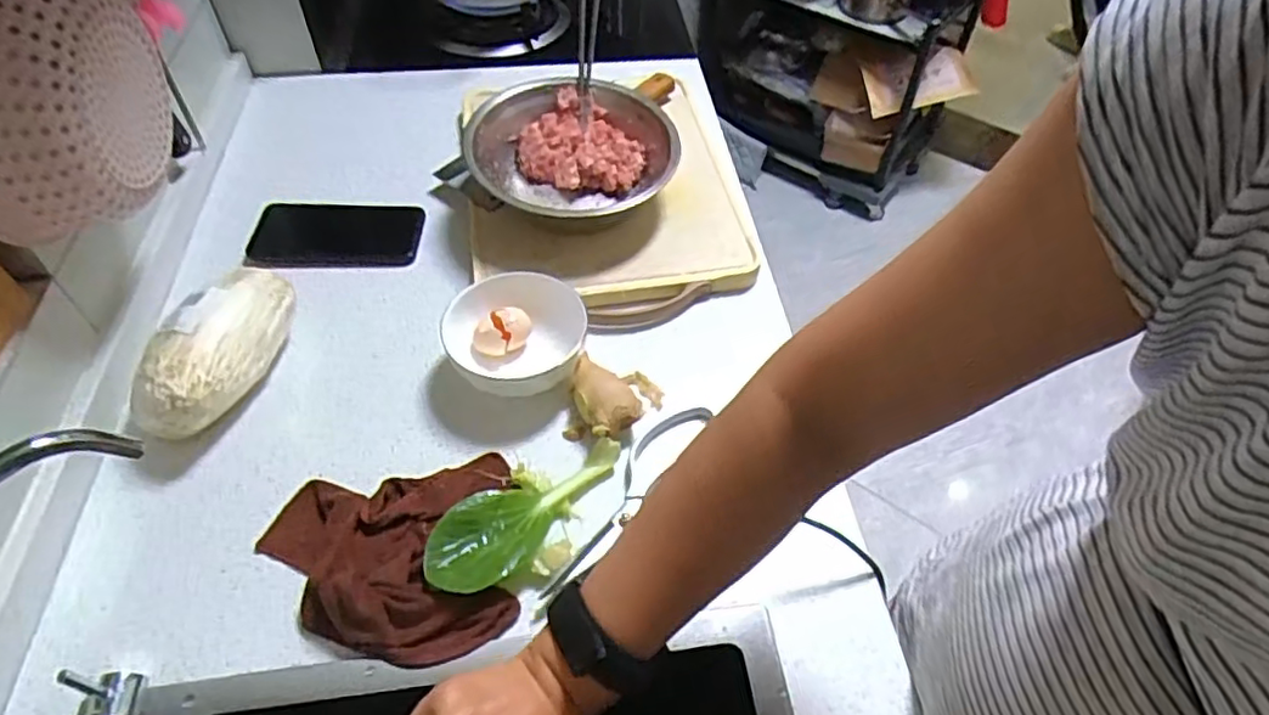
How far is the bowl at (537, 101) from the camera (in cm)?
75.2
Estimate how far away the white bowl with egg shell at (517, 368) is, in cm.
63.8
